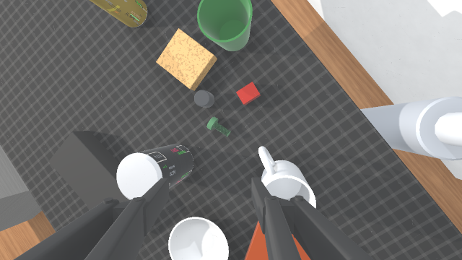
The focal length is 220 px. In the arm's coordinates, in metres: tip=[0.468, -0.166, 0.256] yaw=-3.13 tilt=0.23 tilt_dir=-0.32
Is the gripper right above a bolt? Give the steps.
Bolt: at (217, 127)
Where the gripper would land: (245, 149)
Gap right in the image ≈ -0.046 m
Gap up in the image ≈ 0.041 m
Image right, in the arm's axes = (cos(yaw), sin(yaw)) = (cos(-3.13), sin(-3.13)) = (-1.000, -0.012)
Image up, in the arm's axes = (-sin(yaw), cos(yaw)) = (0.012, -1.000)
Move = gap right * image right + gap up * image up = -0.046 * (-1.000, -0.012) + 0.041 * (0.012, -1.000) = (0.046, -0.040) m
New position = tip + move = (0.468, -0.166) + (0.046, -0.040) = (0.514, -0.206) m
Length of the move = sqrt(0.046^2 + (-0.040)^2) = 0.061 m
Lined up (within 0.02 m)? 0.061 >= 0.02, so no
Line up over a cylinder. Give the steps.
Cylinder: at (203, 99)
Where the gripper would land: (245, 149)
Gap right in the image ≈ -0.064 m
Gap up in the image ≈ 0.085 m
Image right, in the arm's axes = (cos(yaw), sin(yaw)) = (cos(-3.13), sin(-3.13)) = (-1.000, -0.012)
Image up, in the arm's axes = (-sin(yaw), cos(yaw)) = (0.012, -1.000)
Move = gap right * image right + gap up * image up = -0.064 * (-1.000, -0.012) + 0.085 * (0.012, -1.000) = (0.065, -0.084) m
New position = tip + move = (0.468, -0.166) + (0.065, -0.084) = (0.533, -0.250) m
Length of the move = sqrt(0.065^2 + (-0.084)^2) = 0.106 m
Lined up before the move (within 0.02 m)? 0.106 >= 0.02, so no
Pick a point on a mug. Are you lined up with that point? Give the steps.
Mug: at (284, 184)
Where the gripper would land: (245, 149)
Gap right in the image ≈ 0.065 m
Gap up in the image ≈ -0.056 m
Image right, in the arm's axes = (cos(yaw), sin(yaw)) = (cos(-3.13), sin(-3.13)) = (-1.000, -0.012)
Image up, in the arm's axes = (-sin(yaw), cos(yaw)) = (0.012, -1.000)
Move = gap right * image right + gap up * image up = 0.065 * (-1.000, -0.012) + (-0.056) * (0.012, -1.000) = (-0.066, 0.055) m
New position = tip + move = (0.468, -0.166) + (-0.066, 0.055) = (0.402, -0.111) m
Length of the move = sqrt((-0.066)^2 + 0.055^2) = 0.086 m
Lined up (within 0.02 m)? 0.086 >= 0.02, so no
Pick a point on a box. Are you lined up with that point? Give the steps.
Box: at (186, 60)
Where the gripper would land: (245, 149)
Gap right in the image ≈ -0.096 m
Gap up in the image ≈ 0.151 m
Image right, in the arm's axes = (cos(yaw), sin(yaw)) = (cos(-3.13), sin(-3.13)) = (-1.000, -0.012)
Image up, in the arm's axes = (-sin(yaw), cos(yaw)) = (0.012, -1.000)
Move = gap right * image right + gap up * image up = -0.096 * (-1.000, -0.012) + 0.151 * (0.012, -1.000) = (0.098, -0.150) m
New position = tip + move = (0.468, -0.166) + (0.098, -0.150) = (0.566, -0.316) m
Length of the move = sqrt(0.098^2 + (-0.150)^2) = 0.179 m
Lined up (within 0.02 m)? 0.179 >= 0.02, so no
